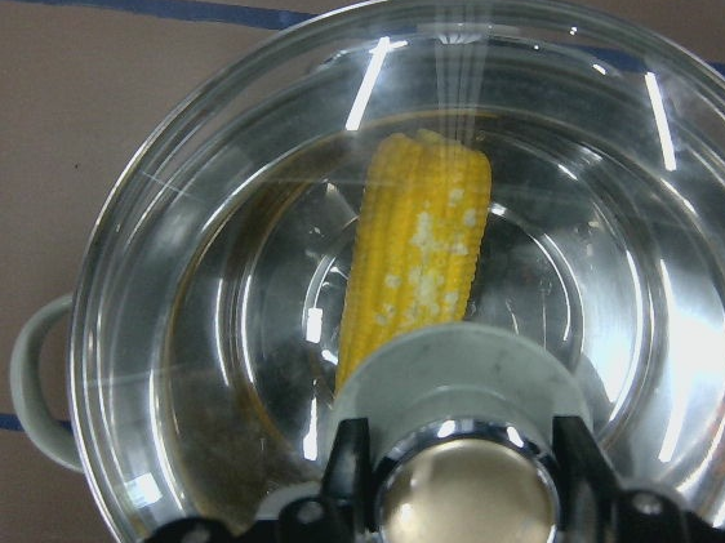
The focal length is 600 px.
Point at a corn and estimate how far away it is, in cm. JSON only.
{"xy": [422, 217], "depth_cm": 23.0}
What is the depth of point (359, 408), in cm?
15.7
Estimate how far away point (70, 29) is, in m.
0.307
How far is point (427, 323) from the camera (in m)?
0.237
